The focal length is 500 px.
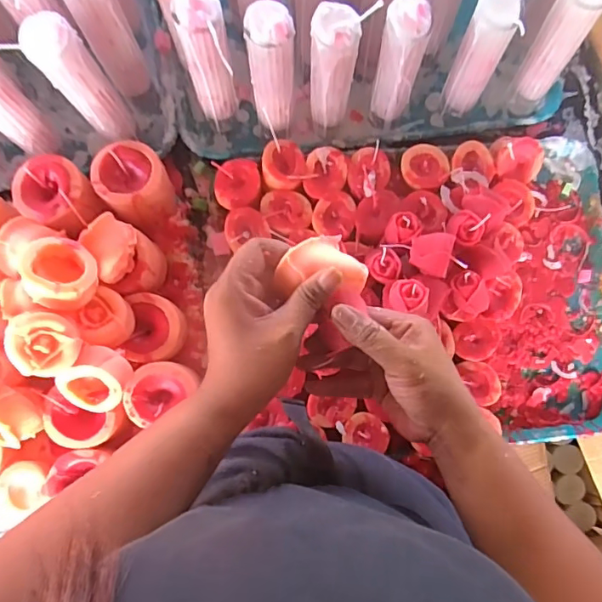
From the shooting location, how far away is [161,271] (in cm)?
53.7

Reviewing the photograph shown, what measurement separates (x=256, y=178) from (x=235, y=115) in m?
0.090

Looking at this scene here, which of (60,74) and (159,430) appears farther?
(60,74)

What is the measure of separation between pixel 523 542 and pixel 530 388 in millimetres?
298

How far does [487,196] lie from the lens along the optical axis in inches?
20.05

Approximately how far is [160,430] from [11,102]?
0.354 metres

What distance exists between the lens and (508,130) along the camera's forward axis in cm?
60.6

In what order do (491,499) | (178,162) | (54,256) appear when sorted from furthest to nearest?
(178,162) → (54,256) → (491,499)

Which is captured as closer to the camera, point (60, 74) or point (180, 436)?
point (180, 436)

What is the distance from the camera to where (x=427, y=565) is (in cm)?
19.0

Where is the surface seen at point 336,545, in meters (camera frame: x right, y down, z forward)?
(0.015, 0.108, 0.206)

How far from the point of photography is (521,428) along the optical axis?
54.4cm

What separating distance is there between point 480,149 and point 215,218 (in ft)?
0.978

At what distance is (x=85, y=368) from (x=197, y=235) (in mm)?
202

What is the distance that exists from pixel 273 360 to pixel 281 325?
0.023 meters

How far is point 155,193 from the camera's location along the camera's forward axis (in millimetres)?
535

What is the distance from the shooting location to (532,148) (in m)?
0.541

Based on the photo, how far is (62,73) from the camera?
46.1cm

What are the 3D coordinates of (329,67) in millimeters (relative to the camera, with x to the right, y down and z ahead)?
(28, -204, 478)

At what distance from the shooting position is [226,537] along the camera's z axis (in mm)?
214

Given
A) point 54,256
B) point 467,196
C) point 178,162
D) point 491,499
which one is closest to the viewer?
point 491,499

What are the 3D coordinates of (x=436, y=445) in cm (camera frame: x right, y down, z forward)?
(9.6, 10.3, 33.2)

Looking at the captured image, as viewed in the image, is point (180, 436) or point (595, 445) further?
point (595, 445)
